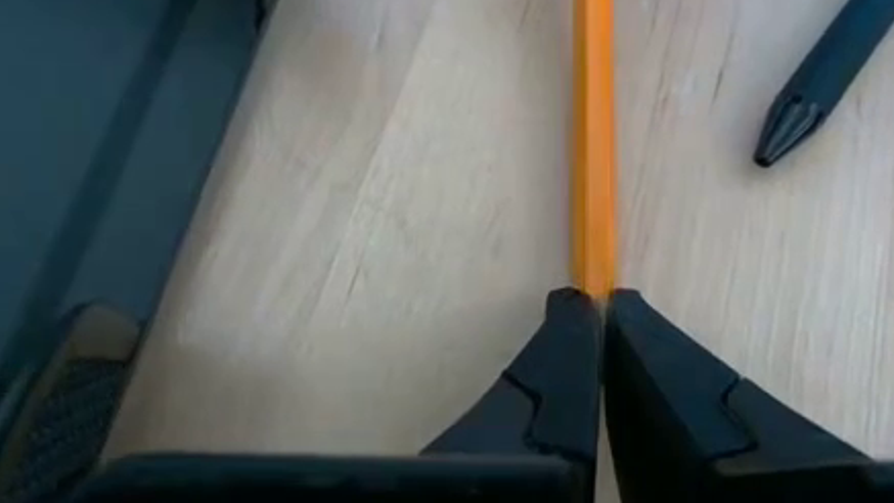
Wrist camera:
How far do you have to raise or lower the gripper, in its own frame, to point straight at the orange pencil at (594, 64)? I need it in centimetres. It's 3.9 cm up.
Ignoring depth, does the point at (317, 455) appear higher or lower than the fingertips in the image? The point at (317, 455) is lower in the image.
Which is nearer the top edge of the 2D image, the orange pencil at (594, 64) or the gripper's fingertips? The orange pencil at (594, 64) is nearer the top of the 2D image than the gripper's fingertips.
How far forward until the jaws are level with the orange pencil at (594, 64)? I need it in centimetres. 2.4 cm ahead.
